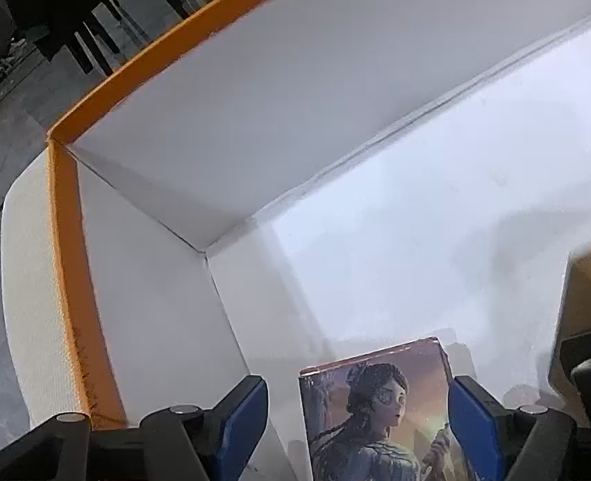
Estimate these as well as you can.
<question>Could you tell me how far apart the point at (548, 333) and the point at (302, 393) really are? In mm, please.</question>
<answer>95mm.</answer>
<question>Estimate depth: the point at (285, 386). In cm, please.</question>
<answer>21.2cm.</answer>
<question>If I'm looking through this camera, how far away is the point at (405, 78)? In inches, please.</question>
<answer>8.8in.</answer>
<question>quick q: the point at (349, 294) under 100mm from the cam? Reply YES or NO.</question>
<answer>NO.</answer>
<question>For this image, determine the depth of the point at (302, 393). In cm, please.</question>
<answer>18.4cm.</answer>
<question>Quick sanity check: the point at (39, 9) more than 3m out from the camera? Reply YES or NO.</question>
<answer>NO.</answer>
